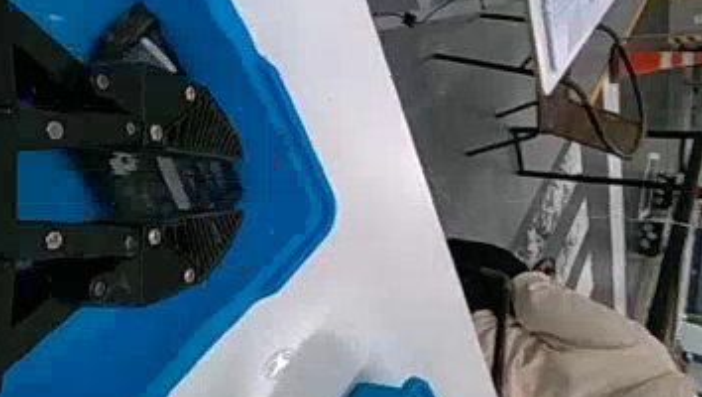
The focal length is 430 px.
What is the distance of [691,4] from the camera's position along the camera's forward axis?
5.95 meters

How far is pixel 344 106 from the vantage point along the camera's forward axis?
0.40 meters

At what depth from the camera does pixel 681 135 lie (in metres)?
1.93

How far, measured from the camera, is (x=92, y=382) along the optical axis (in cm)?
24.2

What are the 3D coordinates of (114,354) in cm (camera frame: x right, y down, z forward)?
(-13.4, 8.8, 25.2)

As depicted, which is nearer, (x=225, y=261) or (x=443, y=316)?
(x=225, y=261)

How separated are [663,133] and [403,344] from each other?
2.13 meters

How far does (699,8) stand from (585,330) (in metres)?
7.45

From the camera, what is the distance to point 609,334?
951 mm

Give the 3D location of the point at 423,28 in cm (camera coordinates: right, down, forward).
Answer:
(30.3, -70.9, 175.1)

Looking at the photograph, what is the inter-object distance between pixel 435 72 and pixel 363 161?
5.093 feet

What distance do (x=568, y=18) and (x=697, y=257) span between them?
3.561 ft

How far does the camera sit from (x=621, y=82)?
4.43 meters

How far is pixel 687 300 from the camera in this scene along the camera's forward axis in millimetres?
1467

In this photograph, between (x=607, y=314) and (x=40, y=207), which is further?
(x=607, y=314)

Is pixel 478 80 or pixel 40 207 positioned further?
pixel 478 80

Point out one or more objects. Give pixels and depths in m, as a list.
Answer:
- black packet [179,185]: 0.262 m

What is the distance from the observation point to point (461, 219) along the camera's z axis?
2168 millimetres
